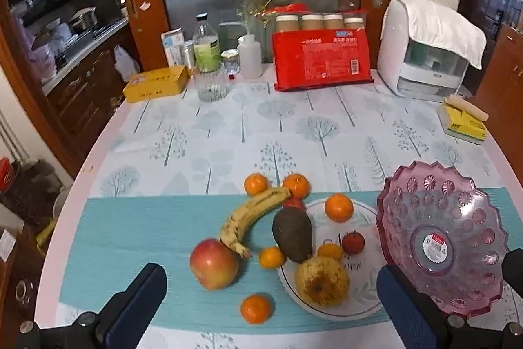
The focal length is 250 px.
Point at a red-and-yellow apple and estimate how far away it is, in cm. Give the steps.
Location: (214, 263)
Edges: (195, 246), (231, 282)
Span in pixels = √((231 - 195)² + (282 - 246)²) = 51 px
Real span ≈ 6.7 cm
Depth = focal length · real span / span in pixels = 250 · 6.7 / 51 = 32.8 cm
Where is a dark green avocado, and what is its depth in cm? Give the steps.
Location: (293, 235)
Edges: (291, 207), (293, 262)
Span in pixels = √((293 - 291)² + (262 - 207)²) = 55 px
Real span ≈ 7.7 cm
Depth = focal length · real span / span in pixels = 250 · 7.7 / 55 = 35.0 cm
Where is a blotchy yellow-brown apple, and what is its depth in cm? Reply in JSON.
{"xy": [322, 282], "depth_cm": 29.0}
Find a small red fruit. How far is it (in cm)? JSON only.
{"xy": [353, 242], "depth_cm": 35.0}
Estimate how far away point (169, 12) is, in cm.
58.4
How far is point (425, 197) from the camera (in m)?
0.387
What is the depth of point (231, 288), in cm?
34.0
